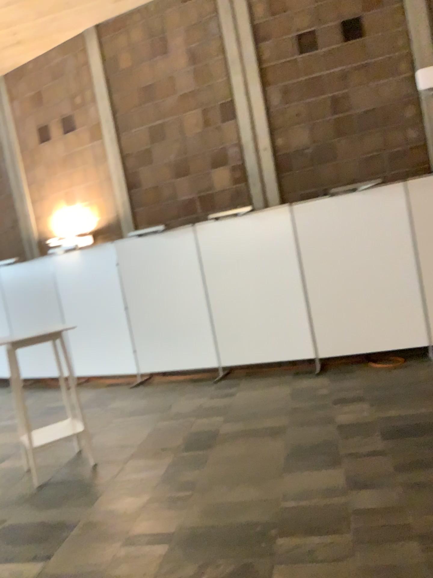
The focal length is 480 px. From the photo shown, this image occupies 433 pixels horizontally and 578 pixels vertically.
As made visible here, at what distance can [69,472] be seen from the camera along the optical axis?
3.97 m

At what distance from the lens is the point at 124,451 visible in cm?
414

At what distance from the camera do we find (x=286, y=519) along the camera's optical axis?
9.03 feet

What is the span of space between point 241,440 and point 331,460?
0.88 metres

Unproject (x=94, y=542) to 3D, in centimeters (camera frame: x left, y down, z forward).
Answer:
(72, 153, 288)

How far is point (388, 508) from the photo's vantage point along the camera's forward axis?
8.79 ft

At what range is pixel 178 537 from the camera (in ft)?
9.11

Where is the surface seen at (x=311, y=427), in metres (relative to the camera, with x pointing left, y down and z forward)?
(-0.79, 1.18, 3.98)

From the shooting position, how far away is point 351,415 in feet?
13.3

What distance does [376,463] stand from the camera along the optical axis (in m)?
3.18

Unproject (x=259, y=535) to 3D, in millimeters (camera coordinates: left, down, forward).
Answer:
(-241, 1382, 2658)

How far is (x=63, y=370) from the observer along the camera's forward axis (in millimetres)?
4012

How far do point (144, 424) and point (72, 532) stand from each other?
1743 millimetres

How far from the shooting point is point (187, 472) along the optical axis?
3574 mm
